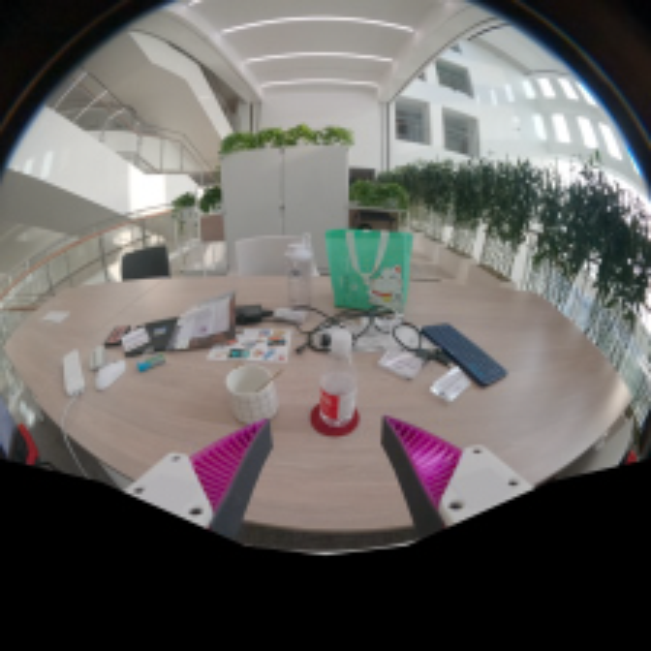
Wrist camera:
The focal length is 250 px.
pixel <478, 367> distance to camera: 0.5 m
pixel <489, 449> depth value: 0.3 m
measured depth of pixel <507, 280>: 2.3 m
